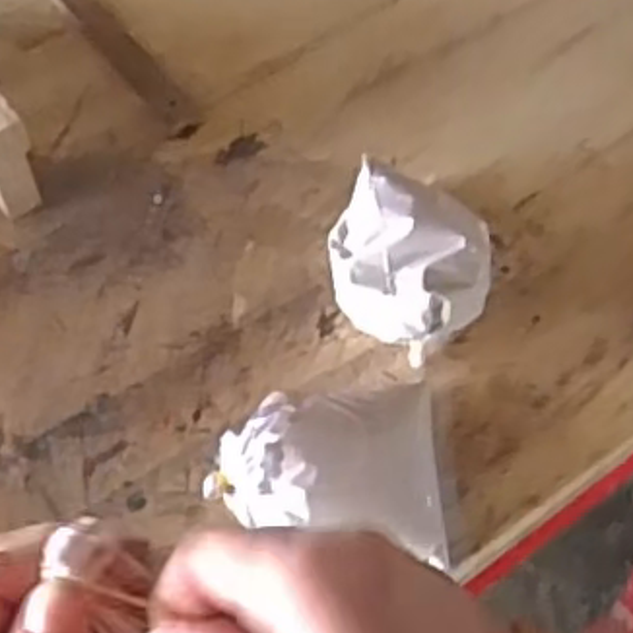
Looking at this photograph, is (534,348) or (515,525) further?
(534,348)

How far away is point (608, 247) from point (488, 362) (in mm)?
128

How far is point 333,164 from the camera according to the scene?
783 mm

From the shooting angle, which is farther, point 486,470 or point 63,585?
point 486,470

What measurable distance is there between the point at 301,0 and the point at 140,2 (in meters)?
0.13

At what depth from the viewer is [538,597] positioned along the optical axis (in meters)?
1.44

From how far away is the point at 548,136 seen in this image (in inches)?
31.44

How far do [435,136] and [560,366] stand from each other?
0.673 feet

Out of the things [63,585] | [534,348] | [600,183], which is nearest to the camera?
[63,585]

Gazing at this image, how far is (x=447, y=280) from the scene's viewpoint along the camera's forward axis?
67.4cm

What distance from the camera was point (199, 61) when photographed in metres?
0.85

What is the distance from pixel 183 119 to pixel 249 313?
18.4 cm

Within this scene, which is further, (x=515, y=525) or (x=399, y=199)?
(x=399, y=199)

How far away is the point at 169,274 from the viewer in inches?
29.16

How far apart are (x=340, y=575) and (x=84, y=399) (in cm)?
44.0

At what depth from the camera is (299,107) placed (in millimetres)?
821

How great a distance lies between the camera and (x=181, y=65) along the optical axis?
84.7 centimetres

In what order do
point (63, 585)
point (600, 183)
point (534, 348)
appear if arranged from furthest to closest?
point (600, 183)
point (534, 348)
point (63, 585)

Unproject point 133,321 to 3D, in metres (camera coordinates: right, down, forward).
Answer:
(-0.117, 0.003, 0.719)

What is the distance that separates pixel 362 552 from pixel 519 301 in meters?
0.46

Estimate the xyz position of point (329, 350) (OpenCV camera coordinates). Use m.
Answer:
(0.008, 0.021, 0.699)

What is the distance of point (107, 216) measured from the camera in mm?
774

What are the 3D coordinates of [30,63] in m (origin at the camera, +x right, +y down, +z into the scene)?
(-0.216, -0.192, 0.863)
